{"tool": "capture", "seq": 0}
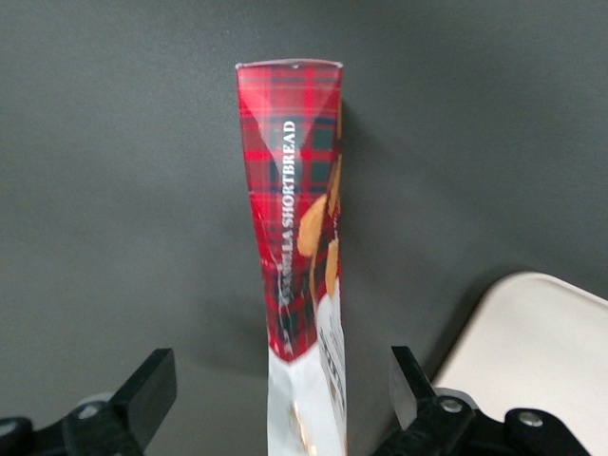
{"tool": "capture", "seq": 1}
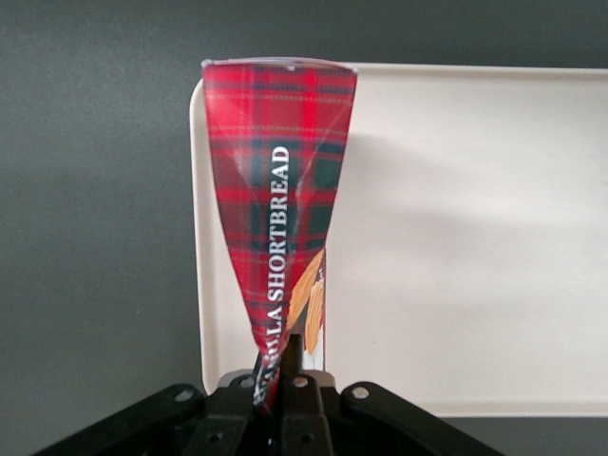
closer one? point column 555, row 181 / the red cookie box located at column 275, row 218 red cookie box located at column 275, row 218
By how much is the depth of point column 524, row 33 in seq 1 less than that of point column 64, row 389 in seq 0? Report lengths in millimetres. 42
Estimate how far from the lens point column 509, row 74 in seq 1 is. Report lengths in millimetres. 253
